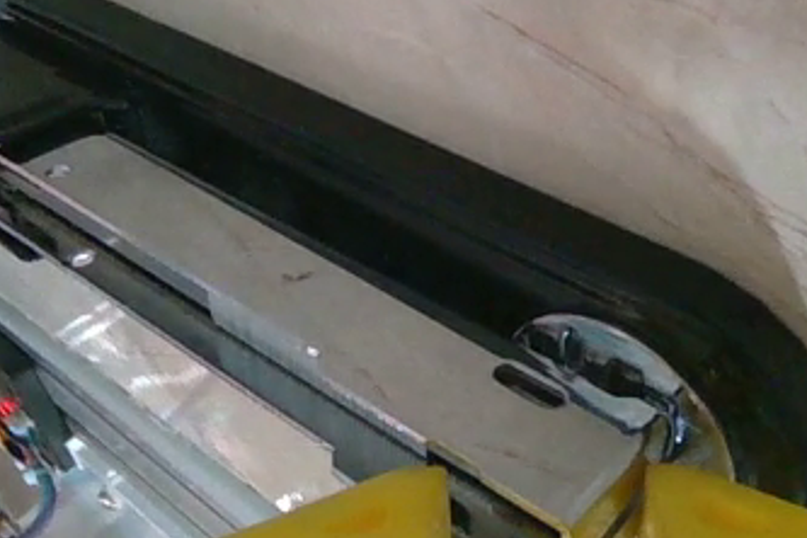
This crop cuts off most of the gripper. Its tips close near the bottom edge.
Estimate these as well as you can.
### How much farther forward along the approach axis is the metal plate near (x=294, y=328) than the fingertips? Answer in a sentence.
Looking down the gripper's axis, the fingertips are behind the metal plate near (x=294, y=328) by 16 mm.

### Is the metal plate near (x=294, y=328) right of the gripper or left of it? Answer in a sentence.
Relative to my fingers, the metal plate near (x=294, y=328) is on my left.

